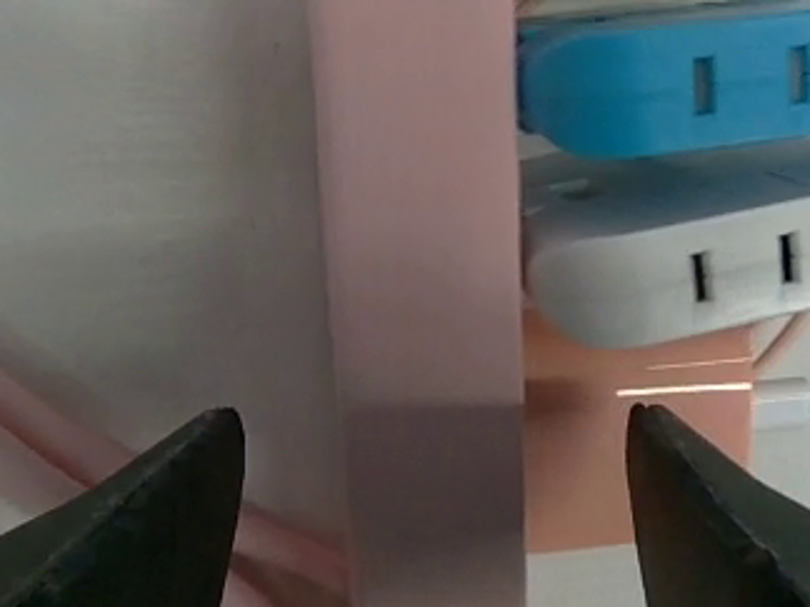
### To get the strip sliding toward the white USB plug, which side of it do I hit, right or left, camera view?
left

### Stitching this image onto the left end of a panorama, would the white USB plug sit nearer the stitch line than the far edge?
yes

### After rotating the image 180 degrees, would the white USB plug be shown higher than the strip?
yes

